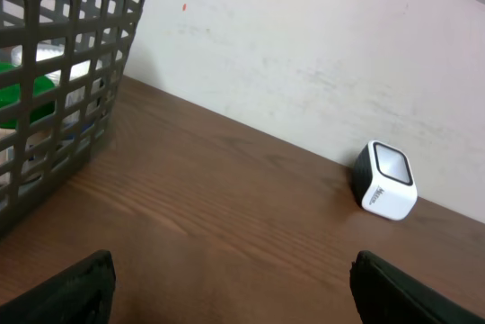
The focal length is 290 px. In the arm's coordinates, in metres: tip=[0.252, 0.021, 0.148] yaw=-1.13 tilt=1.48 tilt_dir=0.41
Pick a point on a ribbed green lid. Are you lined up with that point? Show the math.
Ribbed green lid: pixel (0, 98)
Spot straight below the gripper: below the image
Offset right in the image ≈ -0.158 m
Offset up in the image ≈ 0.134 m
Image right, in the arm's axes = (cos(yaw), sin(yaw)) = (cos(-1.13), sin(-1.13)) = (0.427, -0.904)
Image up, in the arm's axes = (-sin(yaw), cos(yaw)) = (0.904, 0.427)
Move = offset right × image right + offset up × image up = -0.158 × (0.427, -0.904) + 0.134 × (0.904, 0.427) = (0.054, 0.200) m
Goal = tip + move = (0.252, 0.021) + (0.054, 0.200) = (0.306, 0.221) m
Length of the move = √(0.054² + 0.200²) = 0.207 m
Lined up (within 0.02 m)? 0.207 ≥ 0.02, so no
